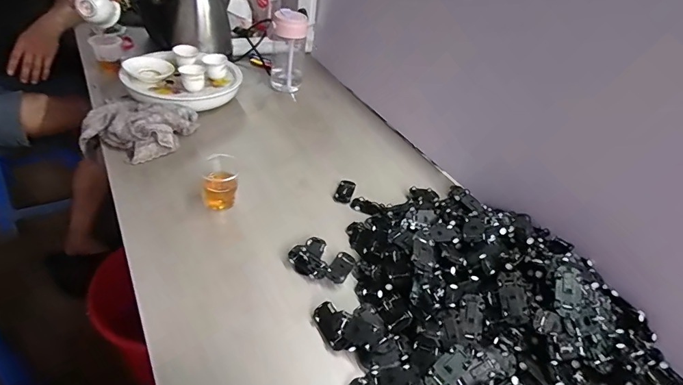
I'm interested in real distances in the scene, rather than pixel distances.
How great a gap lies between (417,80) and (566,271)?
0.766m

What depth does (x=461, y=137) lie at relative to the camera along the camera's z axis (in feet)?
3.835

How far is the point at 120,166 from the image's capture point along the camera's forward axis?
70.3 centimetres

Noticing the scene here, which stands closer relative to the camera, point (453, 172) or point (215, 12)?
point (215, 12)

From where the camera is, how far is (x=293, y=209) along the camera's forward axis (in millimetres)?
686

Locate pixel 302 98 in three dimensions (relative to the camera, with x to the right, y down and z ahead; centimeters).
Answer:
(-9.8, -23.5, 99.7)

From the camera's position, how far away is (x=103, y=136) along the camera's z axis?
731 mm

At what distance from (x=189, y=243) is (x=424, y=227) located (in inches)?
13.88

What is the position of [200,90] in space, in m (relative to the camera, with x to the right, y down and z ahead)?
(-0.298, -0.217, 0.851)

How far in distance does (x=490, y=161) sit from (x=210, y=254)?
86.4 centimetres

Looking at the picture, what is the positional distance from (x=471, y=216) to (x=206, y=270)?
400 millimetres

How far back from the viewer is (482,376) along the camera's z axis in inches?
18.78

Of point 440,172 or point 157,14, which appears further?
point 157,14

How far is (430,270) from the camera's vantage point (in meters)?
0.530

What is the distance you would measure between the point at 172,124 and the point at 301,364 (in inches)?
19.95

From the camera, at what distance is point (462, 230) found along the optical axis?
59.0 cm

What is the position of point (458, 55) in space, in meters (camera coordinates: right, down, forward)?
(0.320, -0.374, 1.086)

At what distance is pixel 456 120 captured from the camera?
1.160 meters

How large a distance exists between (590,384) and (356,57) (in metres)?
0.973

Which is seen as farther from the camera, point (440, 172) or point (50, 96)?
point (50, 96)

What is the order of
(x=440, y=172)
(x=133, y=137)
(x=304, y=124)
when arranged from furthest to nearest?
(x=304, y=124)
(x=440, y=172)
(x=133, y=137)

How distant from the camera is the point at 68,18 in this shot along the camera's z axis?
1059 mm

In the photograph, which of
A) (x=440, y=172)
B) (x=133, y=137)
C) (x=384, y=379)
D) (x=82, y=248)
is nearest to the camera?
(x=384, y=379)
